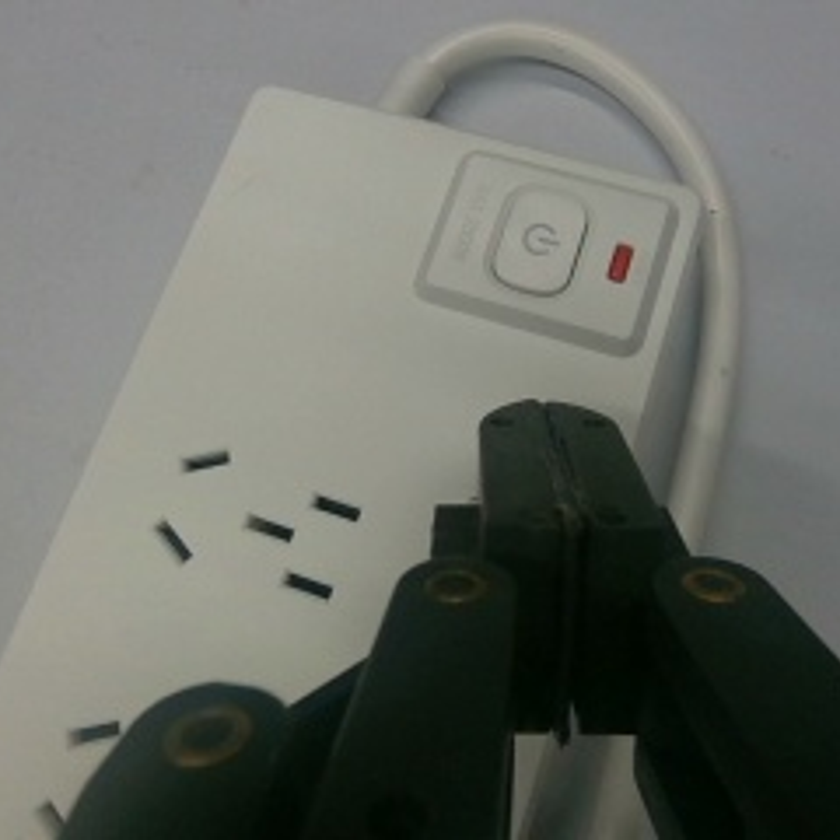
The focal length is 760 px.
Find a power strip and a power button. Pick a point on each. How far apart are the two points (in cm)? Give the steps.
Power strip: pixel (432, 271), depth ≈ 12.7 cm
Power button: pixel (544, 222), depth ≈ 12.6 cm
Gap across the image ≈ 2.0 cm
Depth gap = 12.7 − 12.6 = 0.1 cm
Straight-line distance = √(gap across the image² + depth gap²) = √(2.0² + 0.1²) = 2.0 cm
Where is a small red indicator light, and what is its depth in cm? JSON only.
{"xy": [621, 253], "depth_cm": 12.4}
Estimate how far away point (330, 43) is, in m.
0.170
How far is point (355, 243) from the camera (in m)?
0.130
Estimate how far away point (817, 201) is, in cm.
15.2
